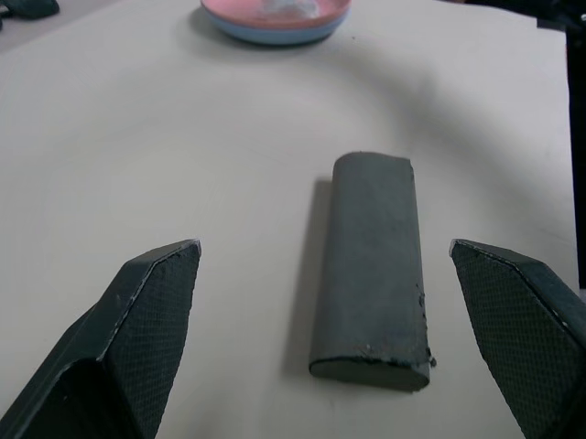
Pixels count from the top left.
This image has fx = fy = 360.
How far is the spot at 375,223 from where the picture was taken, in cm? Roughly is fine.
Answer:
about 22 cm
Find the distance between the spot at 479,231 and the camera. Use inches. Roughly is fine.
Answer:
about 10 in
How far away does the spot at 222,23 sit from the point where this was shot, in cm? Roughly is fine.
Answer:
about 42 cm
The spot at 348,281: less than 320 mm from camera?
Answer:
yes
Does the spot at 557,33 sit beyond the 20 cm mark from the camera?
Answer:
yes
